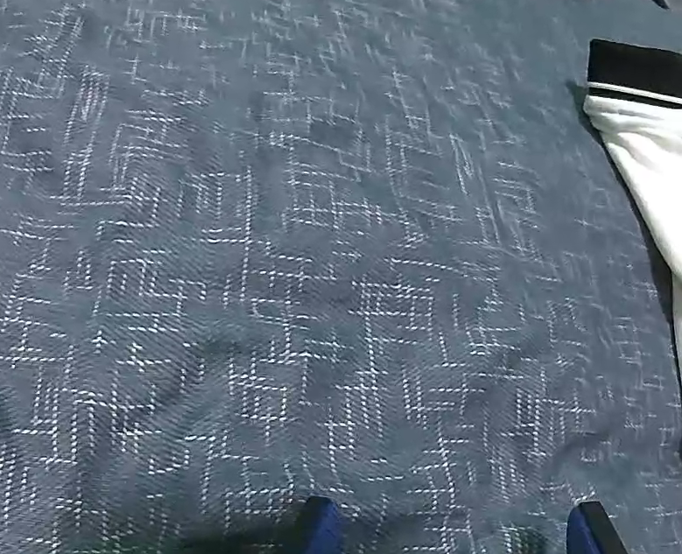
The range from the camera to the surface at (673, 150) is 0.203 m.
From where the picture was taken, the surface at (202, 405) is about 0.112 m away.
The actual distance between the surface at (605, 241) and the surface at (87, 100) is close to 0.189 m.
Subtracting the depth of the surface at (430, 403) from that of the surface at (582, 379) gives 0.021 m.
